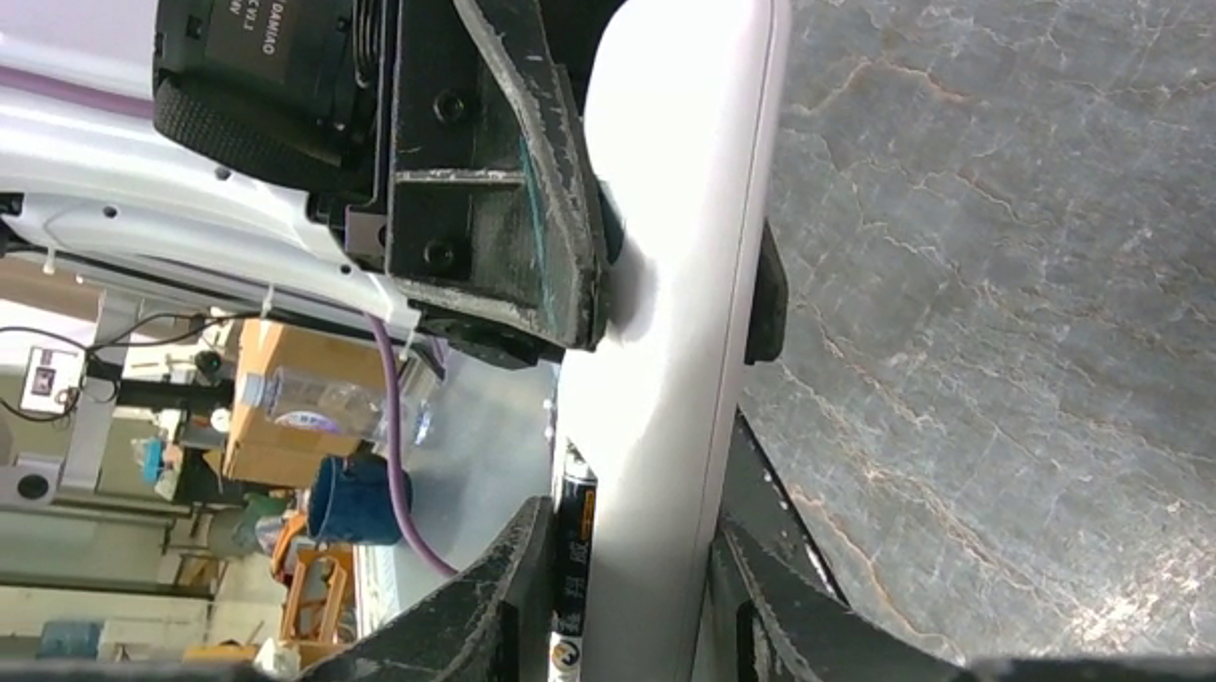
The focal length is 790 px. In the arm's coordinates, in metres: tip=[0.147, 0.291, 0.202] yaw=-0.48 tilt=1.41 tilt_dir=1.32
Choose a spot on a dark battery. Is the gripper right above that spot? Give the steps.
Dark battery: at (572, 534)
Where the gripper would land: (1105, 604)
Offset right in the picture ≈ 0.006 m (measured in the arm's xy plane; from this camera angle, the point appears left of the landing spot)
Offset up in the picture ≈ -0.008 m (measured in the arm's xy plane; from this camera angle, the point appears above the landing spot)
Picture right, in the arm's axes = (cos(yaw), sin(yaw)) = (cos(-0.48), sin(-0.48)) = (0.887, -0.462)
Picture up, in the arm's axes = (-sin(yaw), cos(yaw)) = (0.462, 0.887)
Move = offset right · picture right + offset up · picture up = 0.006 · (0.887, -0.462) + (-0.008) · (0.462, 0.887) = (0.002, -0.010) m
New position = tip + move = (0.147, 0.291) + (0.002, -0.010) = (0.149, 0.281) m
Length of the move = √(0.002² + (-0.010)²) = 0.010 m
Lined up (within 0.02 m)? 0.010 < 0.02, so yes
